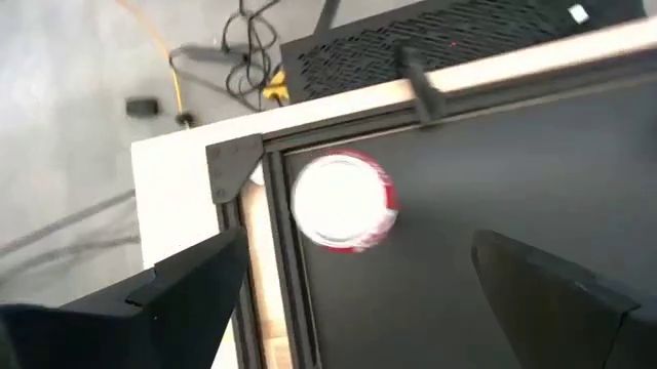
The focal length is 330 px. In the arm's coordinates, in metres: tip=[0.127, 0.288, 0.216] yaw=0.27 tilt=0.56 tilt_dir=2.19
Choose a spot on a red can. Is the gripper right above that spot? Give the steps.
Red can: at (345, 208)
Going straight down, the gripper lands at: (390, 245)
Offset right in the image: about -0.021 m
Offset up in the image: about 0.022 m
Image right, in the arm's axes = (cos(yaw), sin(yaw)) = (cos(0.27), sin(0.27)) = (0.964, 0.267)
Image up, in the arm's axes = (-sin(yaw), cos(yaw)) = (-0.267, 0.964)
Move = offset right * image right + offset up * image up = -0.021 * (0.964, 0.267) + 0.022 * (-0.267, 0.964) = (-0.026, 0.016) m
Goal = tip + move = (0.127, 0.288) + (-0.026, 0.016) = (0.101, 0.304) m
Length of the move = sqrt((-0.026)^2 + 0.016^2) = 0.031 m
Lined up (within 0.02 m)? 0.031 >= 0.02, so no
